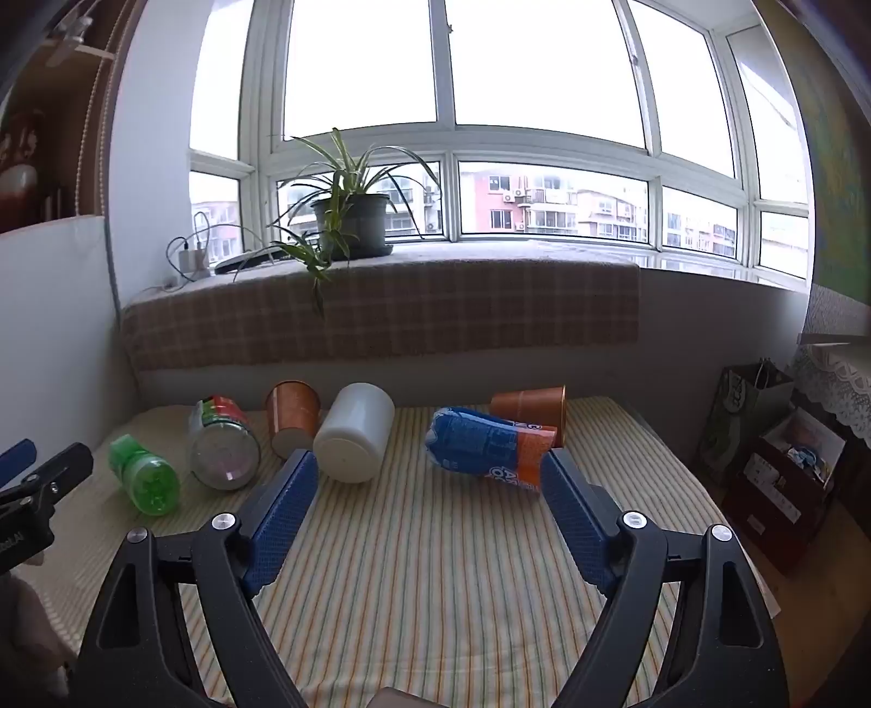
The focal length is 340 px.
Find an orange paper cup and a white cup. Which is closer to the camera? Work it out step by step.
Orange paper cup: at (292, 404), depth ~ 35.5 cm
White cup: at (349, 448), depth ~ 29.4 cm
Comparison: 29.4 < 35.5
Closer to the camera: white cup
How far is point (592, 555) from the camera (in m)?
0.067
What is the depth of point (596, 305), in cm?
44.6
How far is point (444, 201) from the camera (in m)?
1.068
